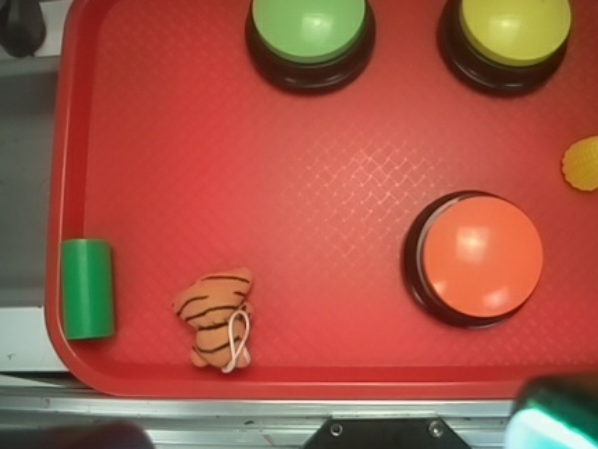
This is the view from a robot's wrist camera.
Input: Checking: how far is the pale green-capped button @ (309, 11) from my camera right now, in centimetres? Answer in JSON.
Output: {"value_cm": 27.4}
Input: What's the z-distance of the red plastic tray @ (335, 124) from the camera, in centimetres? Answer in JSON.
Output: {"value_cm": 30.5}
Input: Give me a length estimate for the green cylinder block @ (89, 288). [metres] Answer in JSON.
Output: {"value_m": 0.060}
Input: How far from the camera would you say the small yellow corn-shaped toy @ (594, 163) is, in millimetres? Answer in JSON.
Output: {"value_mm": 275}
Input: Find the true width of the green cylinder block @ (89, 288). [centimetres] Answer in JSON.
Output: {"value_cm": 2.9}
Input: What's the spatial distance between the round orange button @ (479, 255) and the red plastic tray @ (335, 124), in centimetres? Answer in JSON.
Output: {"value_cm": 13.0}
